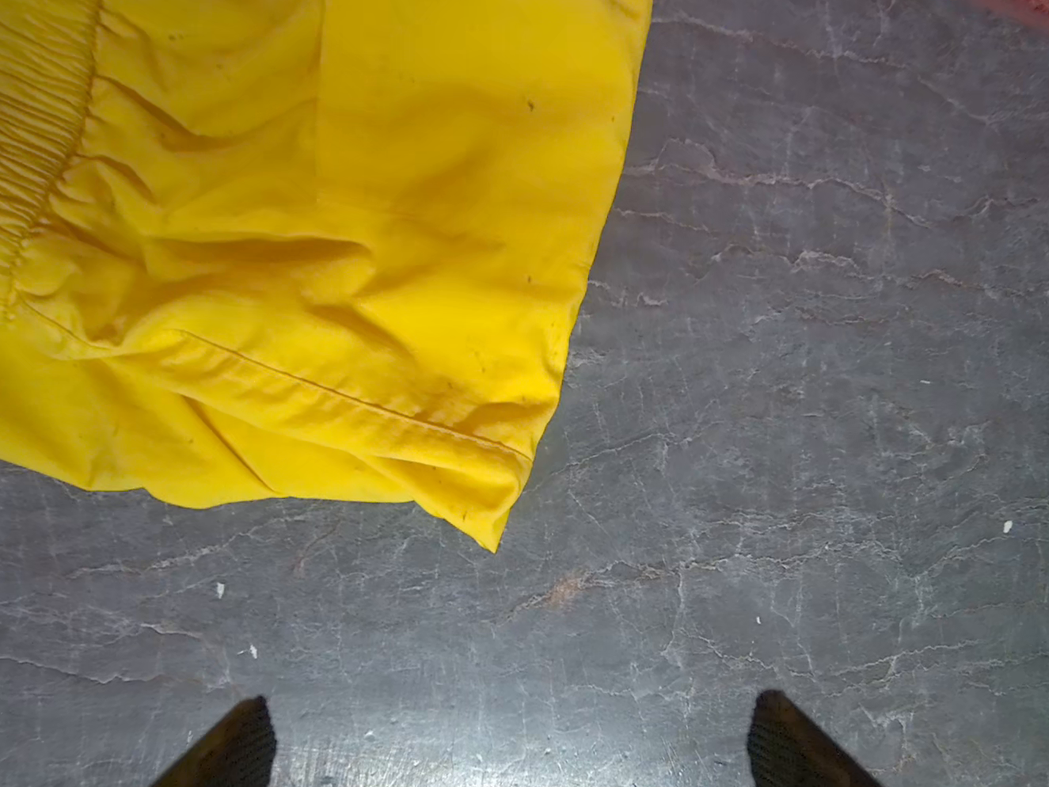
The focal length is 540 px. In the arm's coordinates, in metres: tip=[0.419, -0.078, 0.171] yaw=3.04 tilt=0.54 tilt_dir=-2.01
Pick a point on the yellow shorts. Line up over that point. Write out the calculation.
Yellow shorts: at (218, 197)
Going straight down, the gripper lands at: (440, 550)
Error right in the picture ≈ -0.089 m
Error up in the picture ≈ 0.138 m
Picture right, in the arm's axes = (cos(yaw), sin(yaw)) = (cos(3.04), sin(3.04)) = (-0.995, 0.101)
Picture up, in the arm's axes = (-sin(yaw), cos(yaw)) = (-0.101, -0.995)
Move = error right × picture right + error up × picture up = -0.089 × (-0.995, 0.101) + 0.138 × (-0.101, -0.995) = (0.075, -0.146) m
New position = tip + move = (0.419, -0.078) + (0.075, -0.146) = (0.494, -0.224) m
Length of the move = √(0.075² + (-0.146)²) = 0.164 m
Lined up to begin with (within 0.02 m)? 0.164 ≥ 0.02, so no
